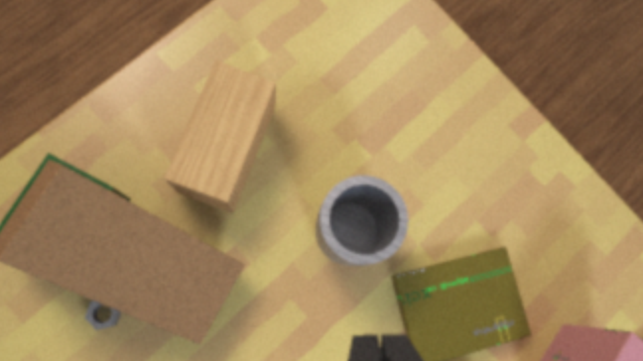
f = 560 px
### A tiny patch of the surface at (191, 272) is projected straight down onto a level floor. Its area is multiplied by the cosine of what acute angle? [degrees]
~32°

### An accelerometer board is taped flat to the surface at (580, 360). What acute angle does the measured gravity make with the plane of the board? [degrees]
~0°

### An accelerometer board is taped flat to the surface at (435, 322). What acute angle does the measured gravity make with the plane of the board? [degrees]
~90°

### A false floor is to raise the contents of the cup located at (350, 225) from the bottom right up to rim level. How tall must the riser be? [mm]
~54 mm

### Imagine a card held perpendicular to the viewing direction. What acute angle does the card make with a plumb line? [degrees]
~78°

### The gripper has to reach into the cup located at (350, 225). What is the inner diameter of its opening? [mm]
~36 mm

